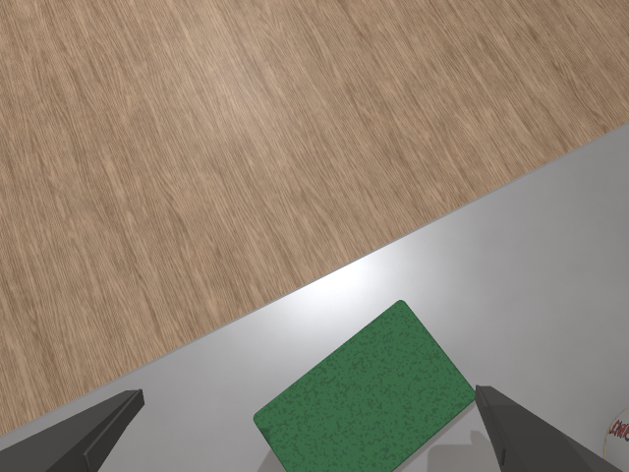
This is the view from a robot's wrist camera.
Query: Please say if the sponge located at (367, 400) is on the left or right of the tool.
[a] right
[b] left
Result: a
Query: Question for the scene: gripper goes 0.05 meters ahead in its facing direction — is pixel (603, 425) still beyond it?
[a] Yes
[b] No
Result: a
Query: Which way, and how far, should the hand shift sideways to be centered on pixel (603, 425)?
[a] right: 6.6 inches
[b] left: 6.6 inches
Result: a
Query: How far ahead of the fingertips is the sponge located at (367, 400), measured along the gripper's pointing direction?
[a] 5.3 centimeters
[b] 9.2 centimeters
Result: b
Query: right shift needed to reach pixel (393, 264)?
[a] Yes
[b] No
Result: a
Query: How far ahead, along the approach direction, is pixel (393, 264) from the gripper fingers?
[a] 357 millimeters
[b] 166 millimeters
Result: b
